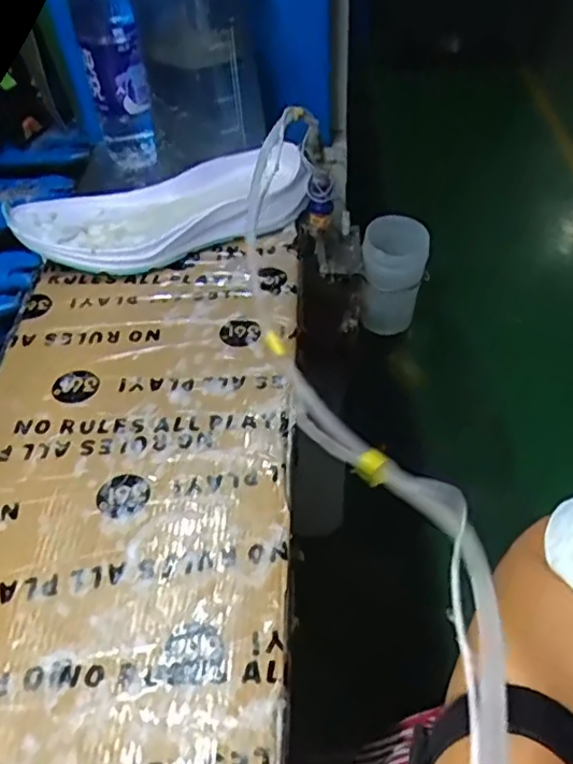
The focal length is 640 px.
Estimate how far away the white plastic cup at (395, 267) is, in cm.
76.5
